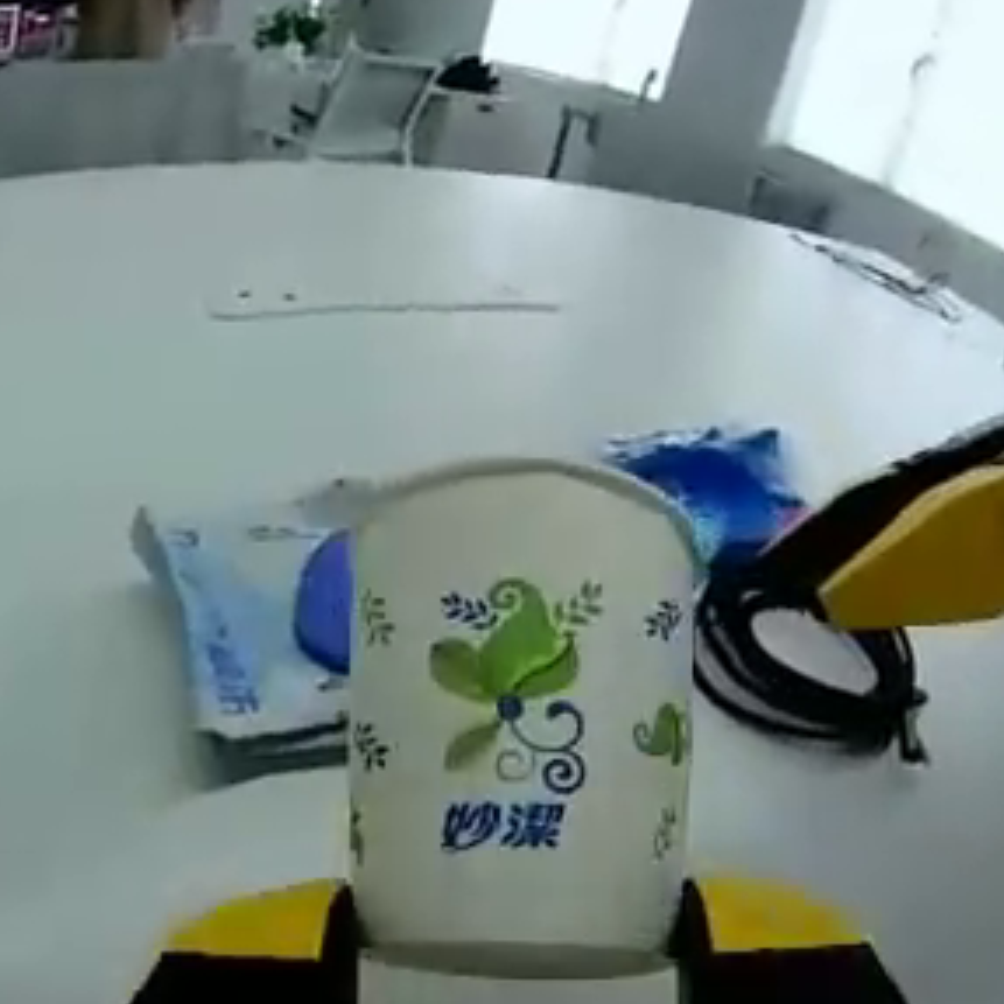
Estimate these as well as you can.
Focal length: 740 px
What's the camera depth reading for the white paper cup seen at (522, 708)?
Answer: 0.101 m.
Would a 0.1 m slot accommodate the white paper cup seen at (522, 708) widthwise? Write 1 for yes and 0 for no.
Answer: 1
